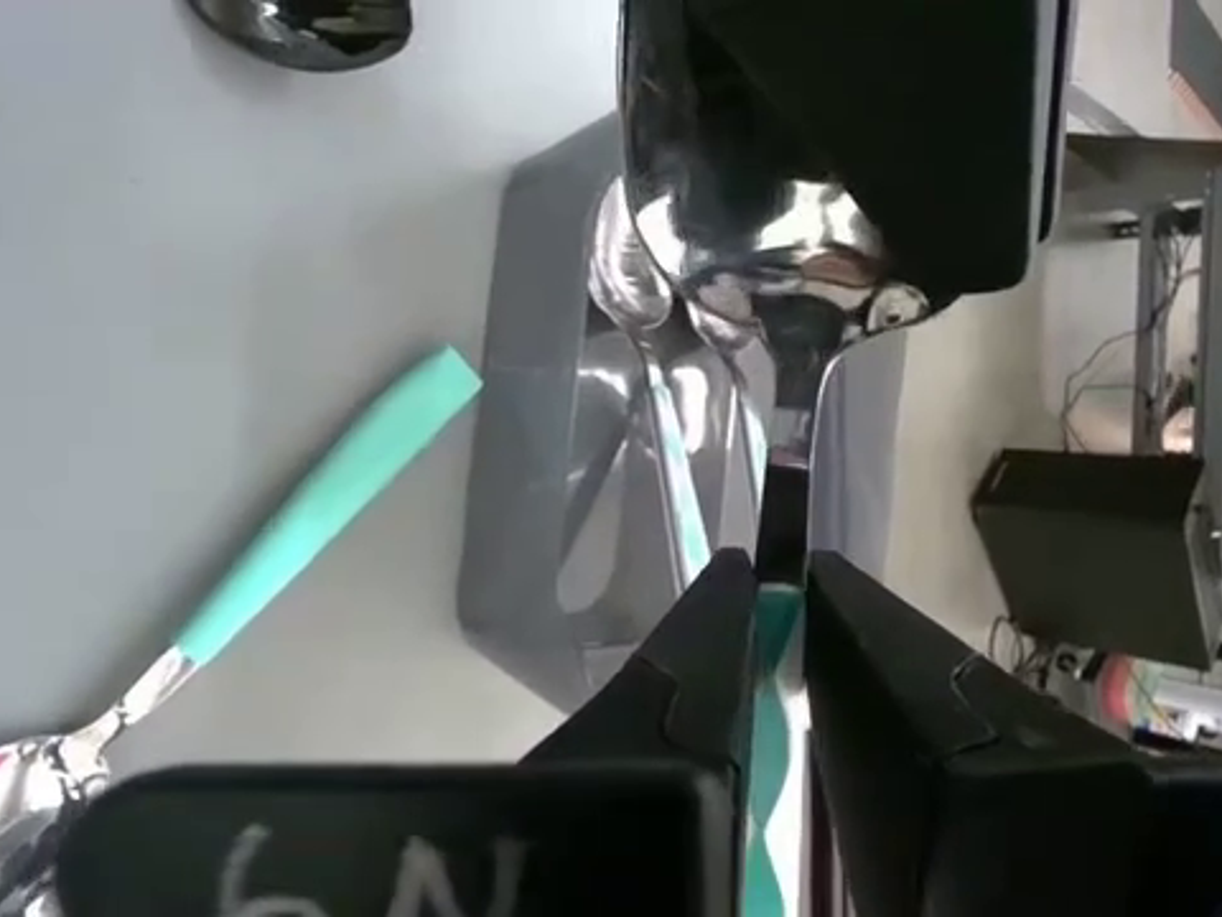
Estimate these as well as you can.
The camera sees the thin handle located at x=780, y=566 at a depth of 0.105 meters.
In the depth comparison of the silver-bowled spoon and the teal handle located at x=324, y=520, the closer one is the silver-bowled spoon.
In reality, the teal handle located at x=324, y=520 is 0.016 meters wide.
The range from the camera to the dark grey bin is 0.248 meters.
